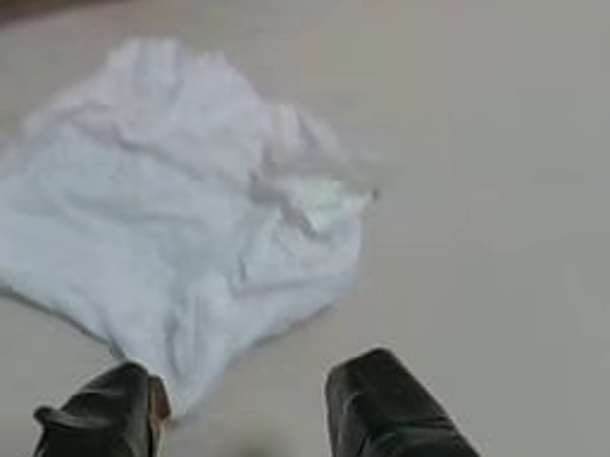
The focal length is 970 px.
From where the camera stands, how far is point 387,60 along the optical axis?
21.9cm

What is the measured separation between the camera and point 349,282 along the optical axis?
18.9cm

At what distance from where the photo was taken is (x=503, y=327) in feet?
0.607

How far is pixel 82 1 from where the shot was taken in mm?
226

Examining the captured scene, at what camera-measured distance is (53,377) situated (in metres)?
0.179

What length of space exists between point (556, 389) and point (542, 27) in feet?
0.280

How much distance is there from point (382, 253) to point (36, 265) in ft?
0.224

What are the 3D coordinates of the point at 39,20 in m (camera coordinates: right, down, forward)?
(-0.062, -0.049, 0.223)

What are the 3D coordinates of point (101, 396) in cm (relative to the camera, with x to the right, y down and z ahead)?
(-2.0, 1.7, 9.5)

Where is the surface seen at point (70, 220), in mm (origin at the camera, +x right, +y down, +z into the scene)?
(-48, -2, 193)

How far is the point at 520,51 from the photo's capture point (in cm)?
22.0

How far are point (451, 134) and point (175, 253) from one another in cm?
6.3

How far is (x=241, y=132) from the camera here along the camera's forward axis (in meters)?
0.205

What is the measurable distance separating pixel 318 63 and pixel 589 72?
0.185 ft

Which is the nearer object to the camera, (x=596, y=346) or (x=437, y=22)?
(x=596, y=346)

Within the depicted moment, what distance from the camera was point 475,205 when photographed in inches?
7.84

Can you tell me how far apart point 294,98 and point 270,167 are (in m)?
0.020

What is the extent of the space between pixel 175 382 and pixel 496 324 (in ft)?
0.197

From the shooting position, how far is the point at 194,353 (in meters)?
0.180
